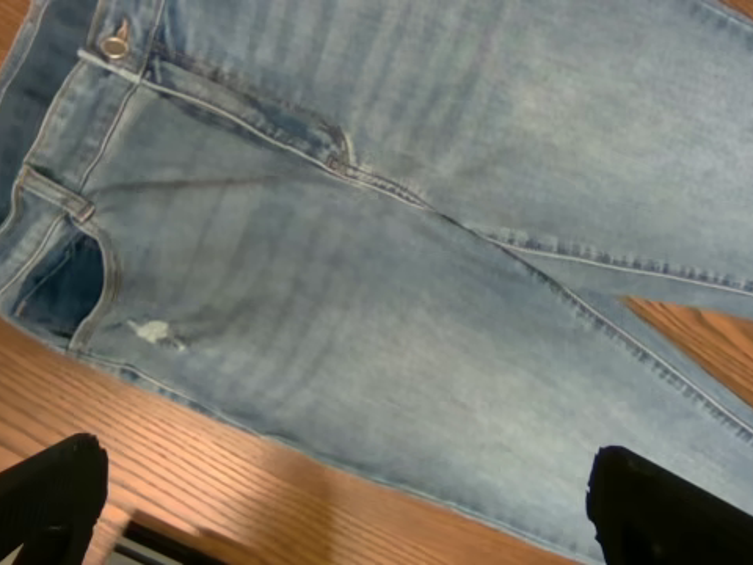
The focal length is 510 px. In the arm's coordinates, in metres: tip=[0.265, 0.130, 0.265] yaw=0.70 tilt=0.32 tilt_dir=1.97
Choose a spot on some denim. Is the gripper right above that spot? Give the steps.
Denim: pixel (323, 212)
Spot straight below the gripper: (312, 272)
Offset right in the image ≈ 0.008 m
Offset up in the image ≈ 0.043 m
Image right, in the arm's axes = (cos(yaw), sin(yaw)) = (cos(0.70), sin(0.70)) = (0.765, 0.644)
Image up, in the arm's axes = (-sin(yaw), cos(yaw)) = (-0.644, 0.765)
Move = offset right × image right + offset up × image up = 0.008 × (0.765, 0.644) + 0.043 × (-0.644, 0.765) = (-0.022, 0.038) m
Target = tip + move = (0.265, 0.130) + (-0.022, 0.038) = (0.243, 0.168) m
Length of the move = √((-0.022)² + 0.038²) = 0.044 m
Lined up (within 0.02 m)? 0.044 ≥ 0.02, so no
